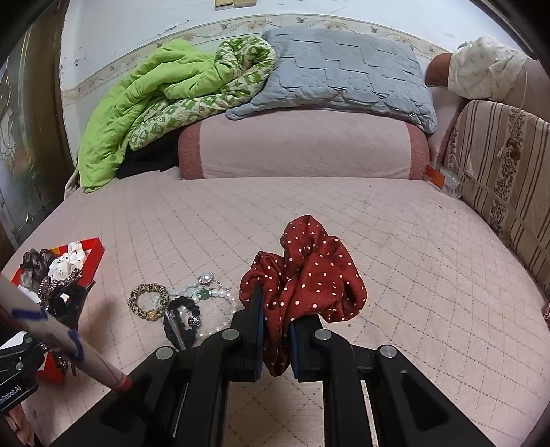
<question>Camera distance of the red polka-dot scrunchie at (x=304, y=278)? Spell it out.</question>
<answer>ten centimetres</answer>
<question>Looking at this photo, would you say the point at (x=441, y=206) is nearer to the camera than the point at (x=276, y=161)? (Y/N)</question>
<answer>Y</answer>
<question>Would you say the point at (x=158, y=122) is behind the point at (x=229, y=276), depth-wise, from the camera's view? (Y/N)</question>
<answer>Y</answer>
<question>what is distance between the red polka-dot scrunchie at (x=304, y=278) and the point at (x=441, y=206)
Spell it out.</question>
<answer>fifty centimetres</answer>
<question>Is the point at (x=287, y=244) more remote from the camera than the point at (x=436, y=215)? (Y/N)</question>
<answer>N</answer>
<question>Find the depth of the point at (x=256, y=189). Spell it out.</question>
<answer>forty-eight centimetres</answer>
